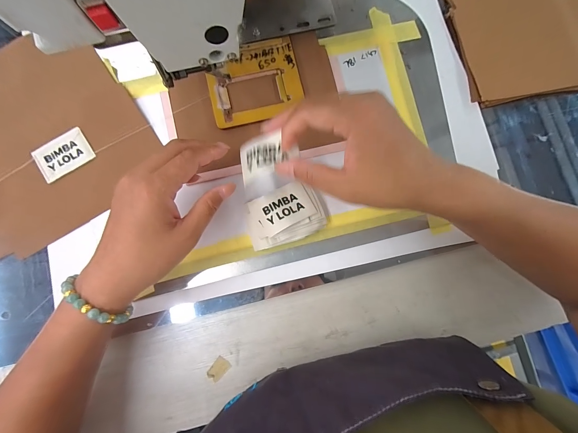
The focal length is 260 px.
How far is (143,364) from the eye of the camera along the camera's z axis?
0.958ft

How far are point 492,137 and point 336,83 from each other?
19.4 cm

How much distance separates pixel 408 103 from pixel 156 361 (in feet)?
1.361

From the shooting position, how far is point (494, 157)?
306mm

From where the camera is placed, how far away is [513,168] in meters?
0.305

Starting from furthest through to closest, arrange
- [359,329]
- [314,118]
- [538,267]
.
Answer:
[359,329] → [538,267] → [314,118]

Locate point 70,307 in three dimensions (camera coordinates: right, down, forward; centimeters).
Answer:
(-16.1, 6.7, 19.3)

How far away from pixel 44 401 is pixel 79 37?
0.264 metres

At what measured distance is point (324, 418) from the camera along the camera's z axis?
170 millimetres

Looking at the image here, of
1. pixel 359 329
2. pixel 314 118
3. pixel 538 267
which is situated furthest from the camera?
pixel 359 329

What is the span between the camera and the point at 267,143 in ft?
0.780

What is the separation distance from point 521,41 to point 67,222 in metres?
0.594

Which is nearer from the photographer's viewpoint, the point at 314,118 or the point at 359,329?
the point at 314,118

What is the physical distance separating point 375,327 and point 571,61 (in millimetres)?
406

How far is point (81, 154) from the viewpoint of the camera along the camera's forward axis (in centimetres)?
29.3

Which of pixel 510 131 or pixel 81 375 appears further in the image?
pixel 510 131

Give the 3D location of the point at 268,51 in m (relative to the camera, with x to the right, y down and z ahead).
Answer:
(-0.024, -0.194, 0.308)

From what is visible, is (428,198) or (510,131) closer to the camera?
(428,198)

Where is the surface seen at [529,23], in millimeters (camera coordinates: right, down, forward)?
(313, -251, 341)

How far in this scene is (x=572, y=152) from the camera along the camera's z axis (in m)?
0.309

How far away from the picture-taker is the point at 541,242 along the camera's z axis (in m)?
0.203

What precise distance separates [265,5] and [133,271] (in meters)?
0.316

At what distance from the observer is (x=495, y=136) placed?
0.309 metres
